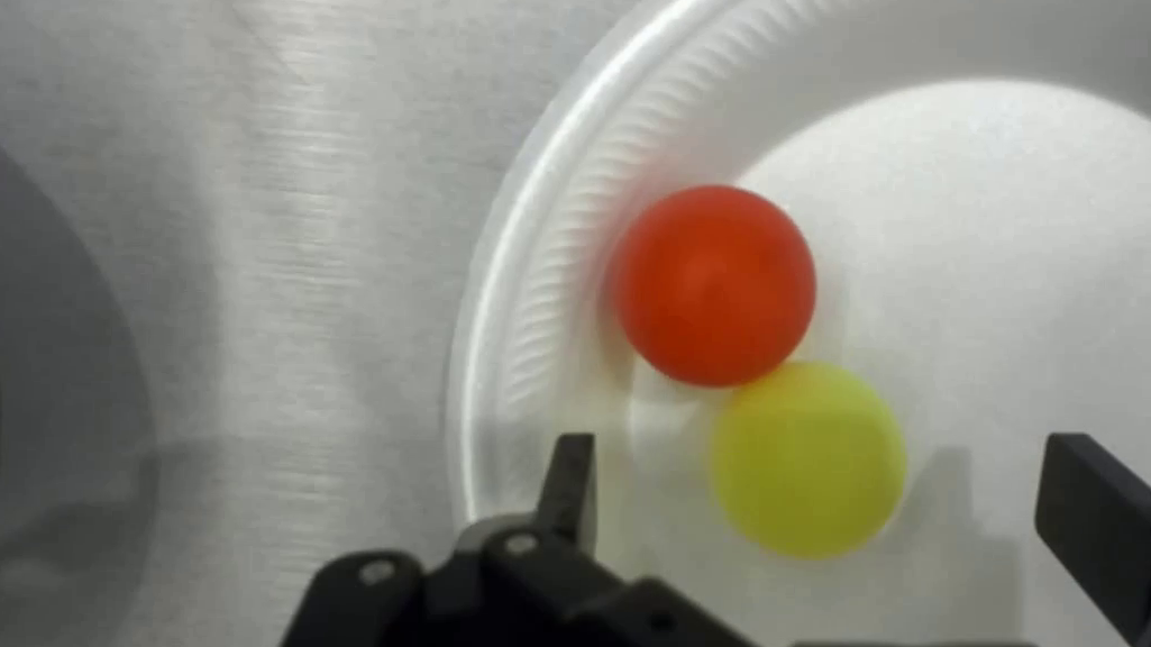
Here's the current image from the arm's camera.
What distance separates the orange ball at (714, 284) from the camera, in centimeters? 15 centimeters.
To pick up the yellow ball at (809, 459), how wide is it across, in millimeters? 41 millimeters.
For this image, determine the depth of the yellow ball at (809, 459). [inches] 7 inches.
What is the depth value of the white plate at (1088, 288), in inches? 7 inches.
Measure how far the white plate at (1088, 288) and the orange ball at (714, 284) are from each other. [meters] 0.09 meters.
